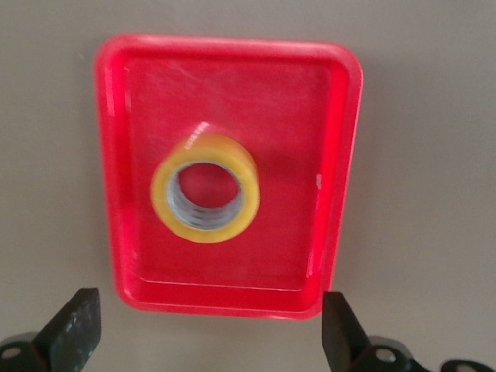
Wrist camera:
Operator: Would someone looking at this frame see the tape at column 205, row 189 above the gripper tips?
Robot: Yep
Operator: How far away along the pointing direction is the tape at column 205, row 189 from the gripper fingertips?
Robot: 11.4 in
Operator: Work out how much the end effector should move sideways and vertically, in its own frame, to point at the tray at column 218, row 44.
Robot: 0.3 in to the left / 5.9 in up
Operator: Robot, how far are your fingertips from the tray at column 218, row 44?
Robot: 10.9 in
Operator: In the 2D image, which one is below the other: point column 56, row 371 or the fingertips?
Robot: Point column 56, row 371
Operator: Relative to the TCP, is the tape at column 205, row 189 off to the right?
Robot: Nope
